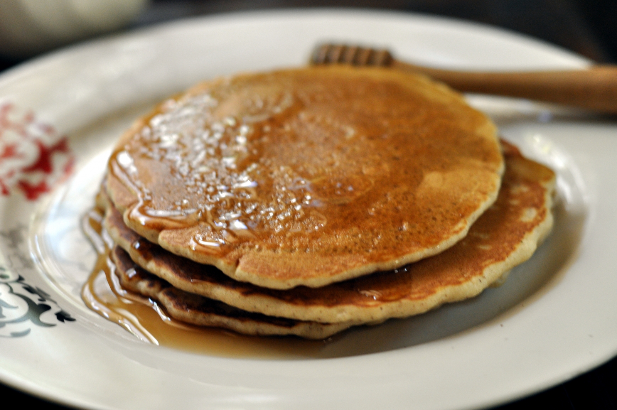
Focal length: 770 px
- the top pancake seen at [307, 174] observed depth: 239 millimeters
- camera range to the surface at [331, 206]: 227 millimeters
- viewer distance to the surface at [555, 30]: 414 millimeters
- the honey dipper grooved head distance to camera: 313 millimeters
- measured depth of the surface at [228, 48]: 355 millimeters
